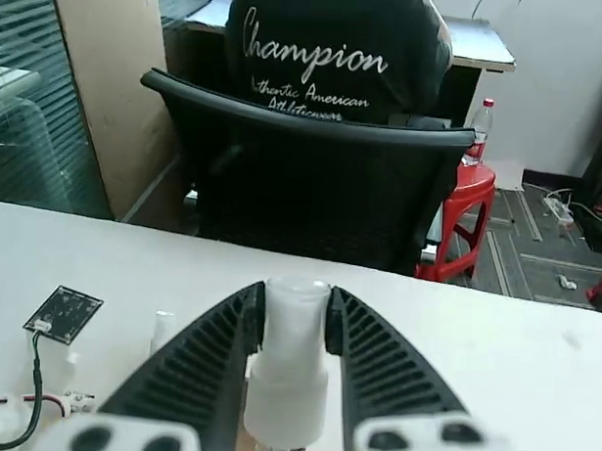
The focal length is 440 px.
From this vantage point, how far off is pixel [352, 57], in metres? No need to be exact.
0.82
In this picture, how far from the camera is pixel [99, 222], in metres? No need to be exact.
0.65
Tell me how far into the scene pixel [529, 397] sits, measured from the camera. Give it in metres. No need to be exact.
0.47
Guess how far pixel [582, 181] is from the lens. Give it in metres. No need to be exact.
2.10
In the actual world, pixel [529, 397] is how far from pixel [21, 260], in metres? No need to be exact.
0.63
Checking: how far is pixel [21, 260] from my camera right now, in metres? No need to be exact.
0.59
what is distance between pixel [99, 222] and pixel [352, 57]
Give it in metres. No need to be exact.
0.52
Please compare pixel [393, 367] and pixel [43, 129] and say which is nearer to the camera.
pixel [393, 367]
